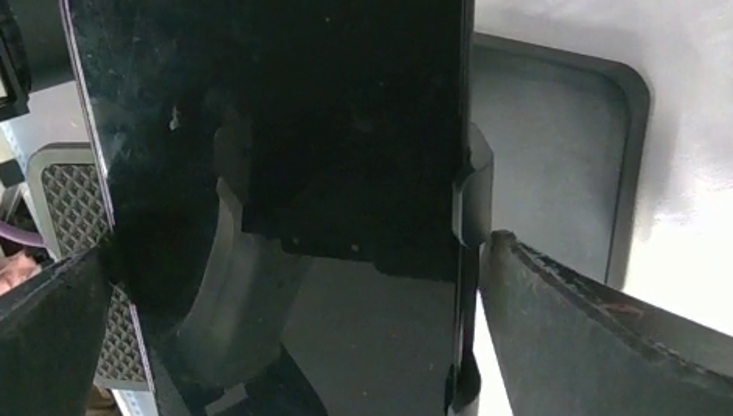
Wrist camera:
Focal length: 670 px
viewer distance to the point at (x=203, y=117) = 117 mm
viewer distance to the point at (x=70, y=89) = 482 mm
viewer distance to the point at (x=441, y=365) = 144 mm
